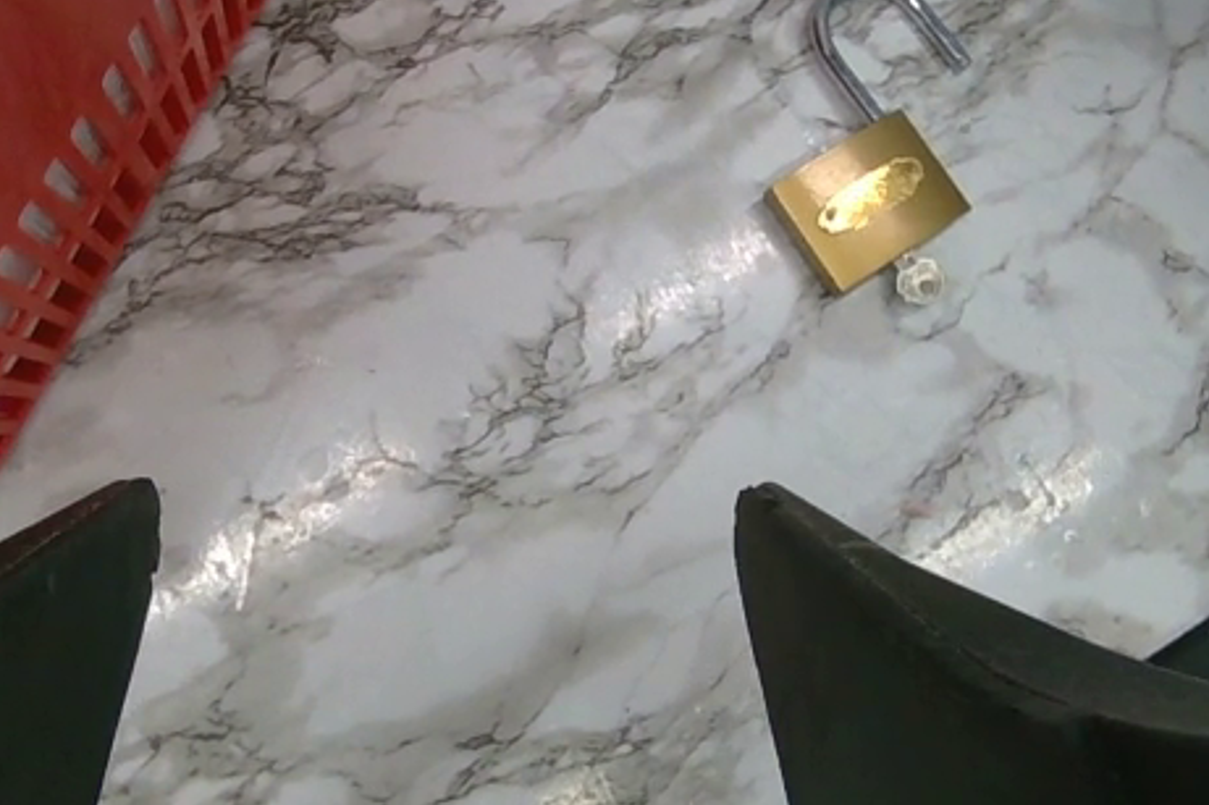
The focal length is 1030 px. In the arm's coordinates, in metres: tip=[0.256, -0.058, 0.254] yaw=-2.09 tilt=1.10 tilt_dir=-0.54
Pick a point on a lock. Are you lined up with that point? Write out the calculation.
Lock: pixel (861, 205)
Where the gripper would land if it went straight down: (448, 575)
Offset right in the picture ≈ 0.161 m
Offset up in the picture ≈ 0.140 m
Picture right, in the arm's axes = (cos(yaw), sin(yaw)) = (cos(-2.09), sin(-2.09)) = (-0.496, -0.868)
Picture up, in the arm's axes = (-sin(yaw), cos(yaw)) = (0.868, -0.496)
Move = offset right × picture right + offset up × picture up = 0.161 × (-0.496, -0.868) + 0.140 × (0.868, -0.496) = (0.042, -0.209) m
Target = tip + move = (0.256, -0.058) + (0.042, -0.209) = (0.298, -0.267) m
Distance to move = √(0.042² + (-0.209)²) = 0.213 m
Lined up (within 0.02 m)? 0.213 ≥ 0.02, so no
